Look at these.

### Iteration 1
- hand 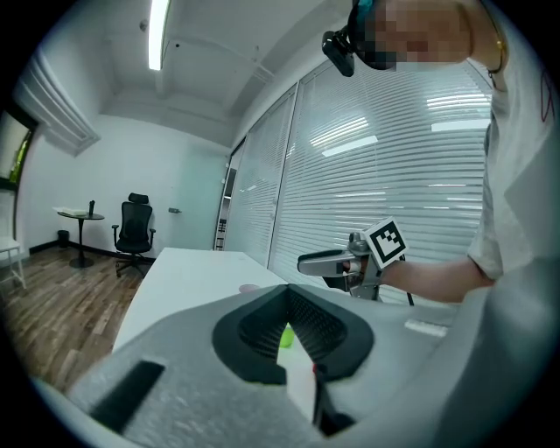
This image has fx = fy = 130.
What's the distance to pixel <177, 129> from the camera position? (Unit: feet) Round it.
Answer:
Roughly 6 ft
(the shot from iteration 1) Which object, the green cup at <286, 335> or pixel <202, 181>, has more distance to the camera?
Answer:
Pixel <202, 181>
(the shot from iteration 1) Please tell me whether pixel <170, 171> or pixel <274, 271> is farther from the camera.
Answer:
Pixel <170, 171>

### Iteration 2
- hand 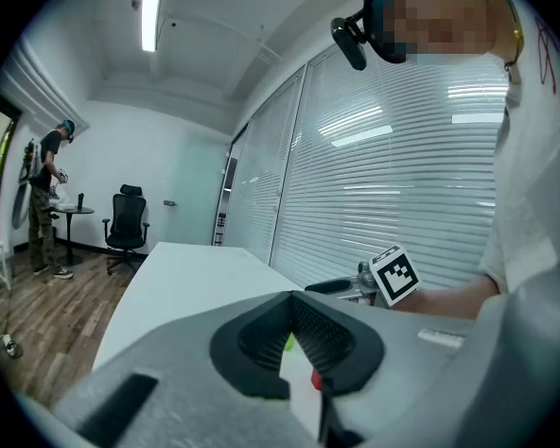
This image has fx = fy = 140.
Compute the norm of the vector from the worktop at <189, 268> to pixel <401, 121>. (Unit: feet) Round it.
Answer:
Roughly 3 ft
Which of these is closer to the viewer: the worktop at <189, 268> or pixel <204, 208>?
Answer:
The worktop at <189, 268>
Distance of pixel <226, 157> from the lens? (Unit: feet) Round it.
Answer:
Roughly 9 ft

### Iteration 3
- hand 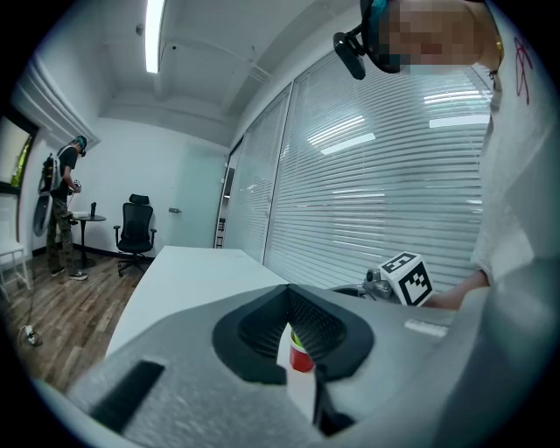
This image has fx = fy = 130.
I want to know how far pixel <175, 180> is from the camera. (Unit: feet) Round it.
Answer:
Roughly 7 ft

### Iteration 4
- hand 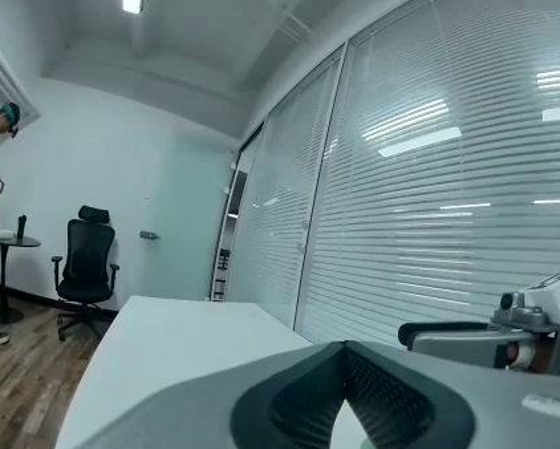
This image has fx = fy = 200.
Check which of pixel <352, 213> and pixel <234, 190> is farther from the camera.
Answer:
Pixel <234, 190>
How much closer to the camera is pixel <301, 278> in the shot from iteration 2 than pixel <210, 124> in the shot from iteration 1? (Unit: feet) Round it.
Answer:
5 ft
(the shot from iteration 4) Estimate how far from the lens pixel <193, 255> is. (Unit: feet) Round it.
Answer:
Roughly 9 ft
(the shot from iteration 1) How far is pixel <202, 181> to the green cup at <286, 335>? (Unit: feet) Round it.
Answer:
Roughly 9 ft
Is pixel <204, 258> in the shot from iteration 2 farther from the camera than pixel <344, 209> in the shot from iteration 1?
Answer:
Yes
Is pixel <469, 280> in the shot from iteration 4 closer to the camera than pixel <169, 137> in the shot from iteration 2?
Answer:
Yes
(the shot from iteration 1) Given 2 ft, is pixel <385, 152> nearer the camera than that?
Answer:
Yes
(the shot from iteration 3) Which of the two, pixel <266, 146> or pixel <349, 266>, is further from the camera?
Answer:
Pixel <266, 146>
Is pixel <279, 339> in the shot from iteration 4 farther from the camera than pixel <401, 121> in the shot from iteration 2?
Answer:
Yes
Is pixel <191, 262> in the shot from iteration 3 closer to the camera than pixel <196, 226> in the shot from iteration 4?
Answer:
Yes
